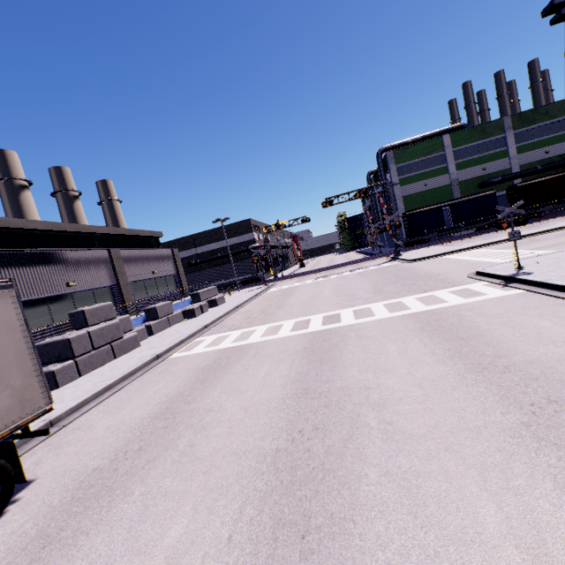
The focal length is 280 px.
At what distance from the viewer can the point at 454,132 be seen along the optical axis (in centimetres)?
4134

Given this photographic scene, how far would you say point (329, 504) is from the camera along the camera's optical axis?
3561 millimetres

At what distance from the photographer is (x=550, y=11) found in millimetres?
11141

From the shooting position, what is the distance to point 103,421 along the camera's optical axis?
7.70 m

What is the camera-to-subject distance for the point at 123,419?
751 cm

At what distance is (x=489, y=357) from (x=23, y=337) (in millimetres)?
9769

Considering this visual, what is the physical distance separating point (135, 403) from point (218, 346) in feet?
15.1

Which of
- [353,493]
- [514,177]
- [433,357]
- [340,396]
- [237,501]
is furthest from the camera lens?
[514,177]

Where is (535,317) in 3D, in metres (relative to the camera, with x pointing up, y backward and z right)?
(-0.94, -7.64, 6.84)

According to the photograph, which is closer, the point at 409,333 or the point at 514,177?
the point at 409,333

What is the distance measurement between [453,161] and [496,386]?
46613 millimetres

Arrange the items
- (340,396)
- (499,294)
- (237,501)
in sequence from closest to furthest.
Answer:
(237,501), (340,396), (499,294)

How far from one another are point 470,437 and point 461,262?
60.9ft

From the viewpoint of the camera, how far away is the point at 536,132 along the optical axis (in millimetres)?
39719

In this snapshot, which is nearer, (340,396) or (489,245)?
(340,396)

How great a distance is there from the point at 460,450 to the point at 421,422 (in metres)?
0.76

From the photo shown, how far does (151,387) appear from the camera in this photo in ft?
31.0

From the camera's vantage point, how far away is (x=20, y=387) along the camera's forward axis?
546 centimetres

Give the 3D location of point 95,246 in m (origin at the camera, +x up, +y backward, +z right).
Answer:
(3.67, -29.02, -19.18)

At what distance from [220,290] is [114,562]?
1781 inches

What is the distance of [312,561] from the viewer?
2957 millimetres

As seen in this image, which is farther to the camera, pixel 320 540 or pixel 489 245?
pixel 489 245

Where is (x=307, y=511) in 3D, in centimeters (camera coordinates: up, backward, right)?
(-287, -354, 32)
